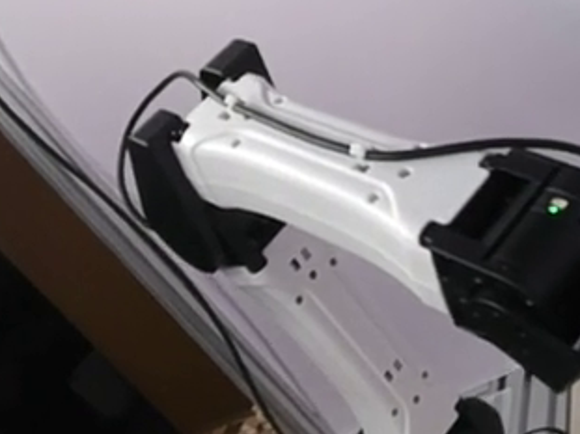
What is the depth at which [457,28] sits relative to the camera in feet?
2.47

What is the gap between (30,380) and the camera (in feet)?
10.34

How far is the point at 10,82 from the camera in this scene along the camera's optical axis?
92.4 centimetres

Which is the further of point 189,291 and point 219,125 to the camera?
point 189,291

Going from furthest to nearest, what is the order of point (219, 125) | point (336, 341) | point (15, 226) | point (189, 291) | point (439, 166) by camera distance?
point (15, 226) > point (189, 291) > point (336, 341) > point (219, 125) > point (439, 166)

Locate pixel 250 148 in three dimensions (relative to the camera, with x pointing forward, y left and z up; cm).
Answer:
(48.6, 2.0, 3.5)

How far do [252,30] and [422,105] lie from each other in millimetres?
158

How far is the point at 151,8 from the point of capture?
0.83 meters

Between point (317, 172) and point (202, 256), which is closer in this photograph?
point (317, 172)

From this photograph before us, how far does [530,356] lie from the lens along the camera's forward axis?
15.34 inches

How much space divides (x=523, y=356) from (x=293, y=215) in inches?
5.77

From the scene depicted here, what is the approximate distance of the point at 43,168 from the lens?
96.0 cm

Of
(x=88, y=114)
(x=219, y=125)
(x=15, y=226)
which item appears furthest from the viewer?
(x=15, y=226)

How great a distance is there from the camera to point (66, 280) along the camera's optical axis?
5.486 feet

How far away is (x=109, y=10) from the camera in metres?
0.85

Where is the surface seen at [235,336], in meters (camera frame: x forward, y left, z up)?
(1.026, 0.059, -0.129)

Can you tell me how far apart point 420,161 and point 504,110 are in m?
0.37

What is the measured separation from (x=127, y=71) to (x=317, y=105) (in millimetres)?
187

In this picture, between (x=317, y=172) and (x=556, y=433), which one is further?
(x=556, y=433)

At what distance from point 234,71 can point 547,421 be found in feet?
1.55

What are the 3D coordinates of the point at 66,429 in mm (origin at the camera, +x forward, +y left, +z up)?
(3139, 762, -722)

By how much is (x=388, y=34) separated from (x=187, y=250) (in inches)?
11.62

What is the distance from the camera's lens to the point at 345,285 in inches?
24.43
